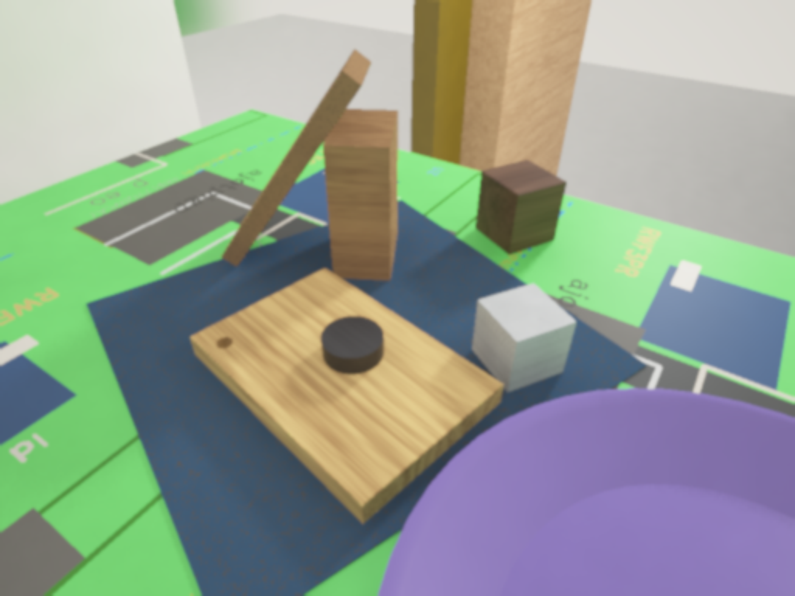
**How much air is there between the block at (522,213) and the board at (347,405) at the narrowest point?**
12.5 centimeters

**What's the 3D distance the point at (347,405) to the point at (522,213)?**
20.7 centimeters

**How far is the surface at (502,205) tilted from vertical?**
0°

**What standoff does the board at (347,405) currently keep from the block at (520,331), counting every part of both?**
0.9 centimeters

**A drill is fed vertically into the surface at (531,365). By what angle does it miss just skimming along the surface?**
0°

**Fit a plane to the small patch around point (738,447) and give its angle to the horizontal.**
27°

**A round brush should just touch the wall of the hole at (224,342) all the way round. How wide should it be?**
1.0 centimeters

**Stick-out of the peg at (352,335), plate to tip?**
1.3 centimeters

